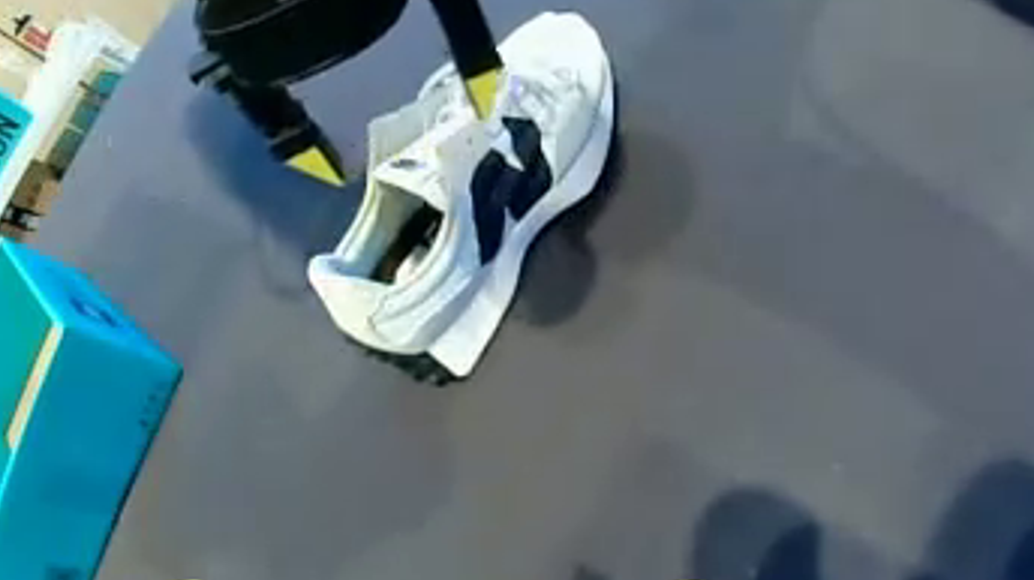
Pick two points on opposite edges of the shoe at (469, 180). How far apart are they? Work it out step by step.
Actual span ≈ 13.0 cm
Edge pixels: (380, 121), (543, 229)
Span in the image = √((543 − 380)² + (229 − 121)²) = 196 px
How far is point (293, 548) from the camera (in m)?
0.462
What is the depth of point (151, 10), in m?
1.919
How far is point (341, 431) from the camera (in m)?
0.473
